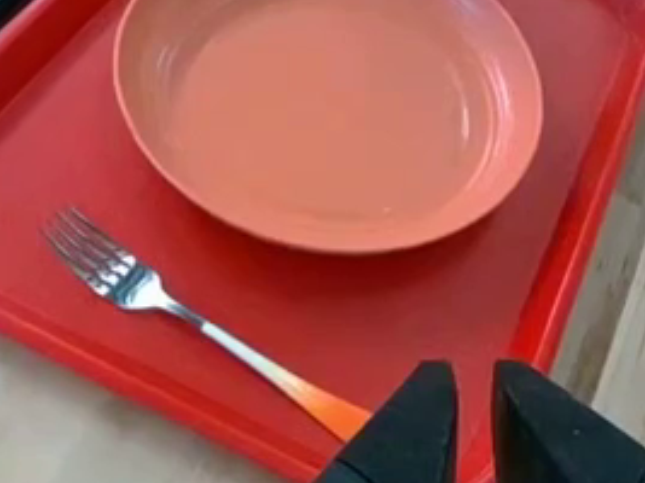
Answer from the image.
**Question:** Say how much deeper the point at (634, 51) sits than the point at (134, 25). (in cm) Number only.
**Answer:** 7.7

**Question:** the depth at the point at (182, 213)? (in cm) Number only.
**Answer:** 44.2

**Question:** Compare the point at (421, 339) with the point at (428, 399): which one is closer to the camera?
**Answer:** point at (428, 399)

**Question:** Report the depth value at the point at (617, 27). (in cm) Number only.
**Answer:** 56.5

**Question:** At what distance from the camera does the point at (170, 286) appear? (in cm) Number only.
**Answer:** 41.9

